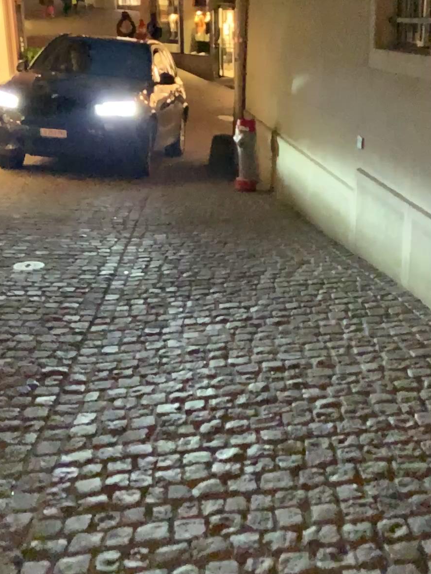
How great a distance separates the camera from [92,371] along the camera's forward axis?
138 inches

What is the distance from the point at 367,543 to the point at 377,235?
294 centimetres

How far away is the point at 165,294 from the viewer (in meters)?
4.54

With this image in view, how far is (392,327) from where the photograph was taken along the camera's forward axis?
12.3ft

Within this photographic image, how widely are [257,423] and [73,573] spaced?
3.15 feet

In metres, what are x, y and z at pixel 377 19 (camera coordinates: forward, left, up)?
(4.79, -1.02, 1.68)

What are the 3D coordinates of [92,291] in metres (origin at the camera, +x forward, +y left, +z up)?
(4.66, 0.73, -0.02)

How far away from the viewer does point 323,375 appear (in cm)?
326

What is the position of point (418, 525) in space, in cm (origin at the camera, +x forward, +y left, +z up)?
(217, -57, -68)

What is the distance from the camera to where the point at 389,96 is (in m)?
4.56

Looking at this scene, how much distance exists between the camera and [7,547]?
228cm

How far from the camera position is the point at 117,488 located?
2535 mm

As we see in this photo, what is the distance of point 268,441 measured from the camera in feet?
8.99

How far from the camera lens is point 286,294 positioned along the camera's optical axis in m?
4.40
